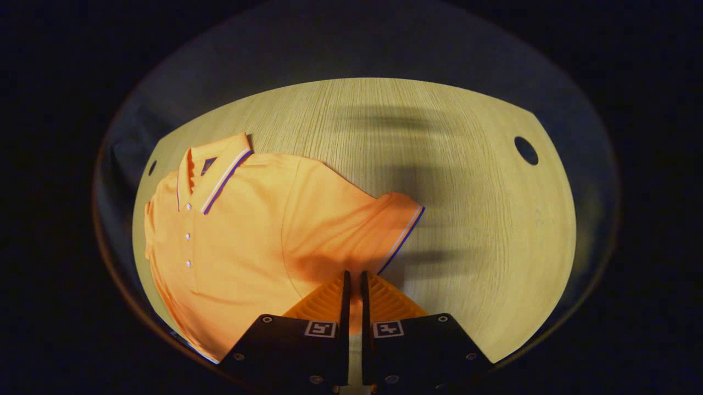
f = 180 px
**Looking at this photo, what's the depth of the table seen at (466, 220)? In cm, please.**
14.5 centimeters

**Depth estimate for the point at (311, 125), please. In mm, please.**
191 millimeters

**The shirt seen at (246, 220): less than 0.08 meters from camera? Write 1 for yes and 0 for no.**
0

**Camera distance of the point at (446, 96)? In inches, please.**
7.9 inches

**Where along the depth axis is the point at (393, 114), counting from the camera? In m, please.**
0.189 meters

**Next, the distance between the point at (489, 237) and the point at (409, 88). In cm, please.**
25.6 centimeters

